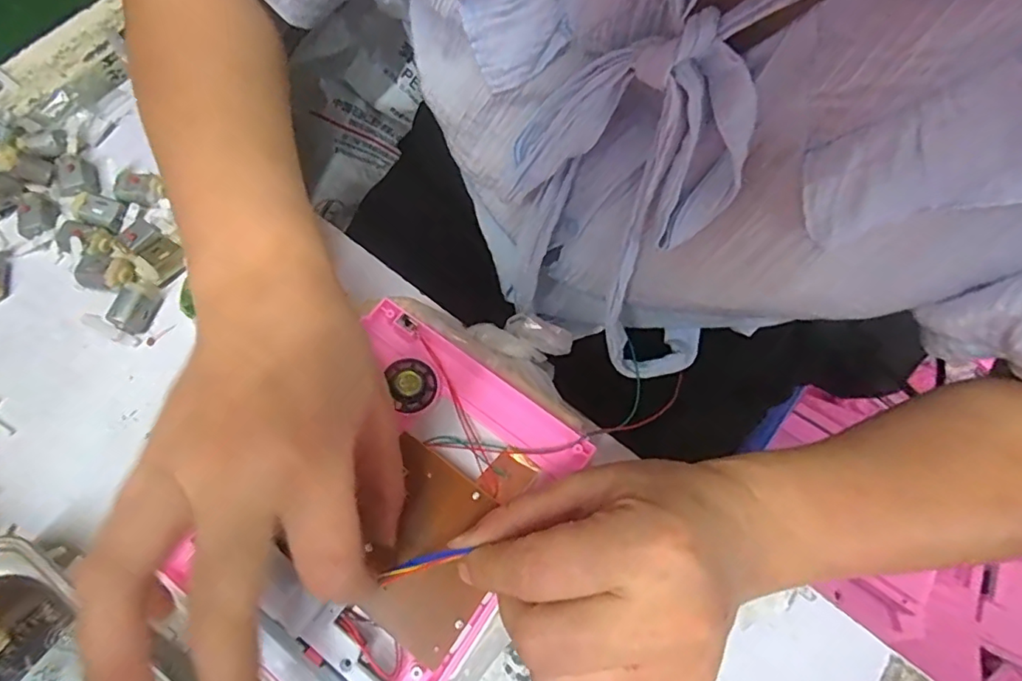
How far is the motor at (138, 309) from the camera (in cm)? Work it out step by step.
Endpoints: (150, 283), (123, 332)
Physical size ≈ 3.2 cm
Size in the image = √((150 − 123)² + (332 − 283)²) = 56 px
Focal length ≈ 550 px
Depth = focal length × physical size ÷ size in the image = 550 × 3.2 ÷ 56 = 31.4 cm
